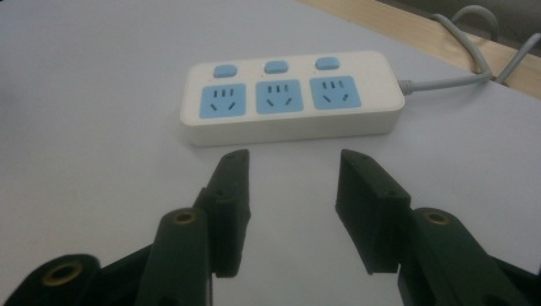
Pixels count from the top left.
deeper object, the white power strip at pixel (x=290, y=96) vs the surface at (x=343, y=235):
the white power strip at pixel (x=290, y=96)
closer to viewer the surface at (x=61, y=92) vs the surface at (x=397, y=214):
the surface at (x=397, y=214)
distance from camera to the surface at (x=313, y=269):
16.9 cm
